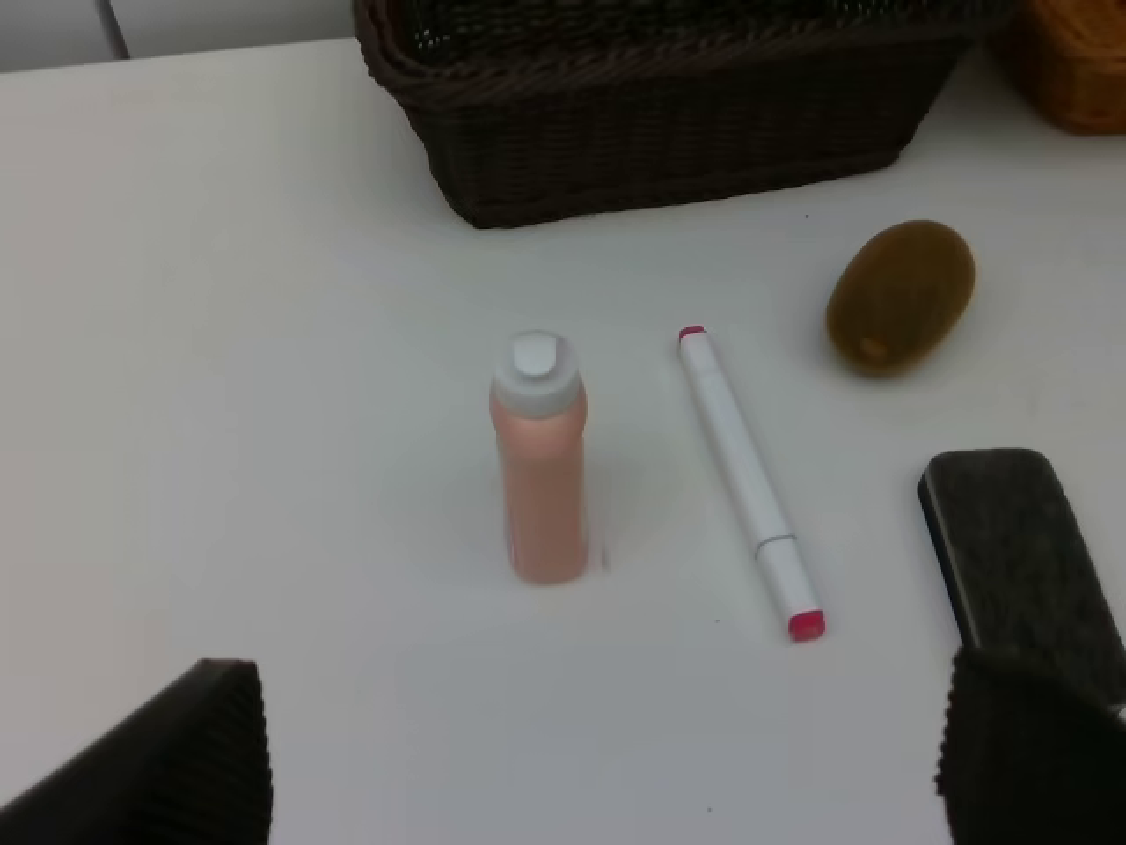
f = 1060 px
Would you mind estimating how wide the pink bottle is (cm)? 2.9 cm
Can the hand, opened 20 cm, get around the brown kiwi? yes
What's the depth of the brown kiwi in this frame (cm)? 46.2 cm
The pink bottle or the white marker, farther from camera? the white marker
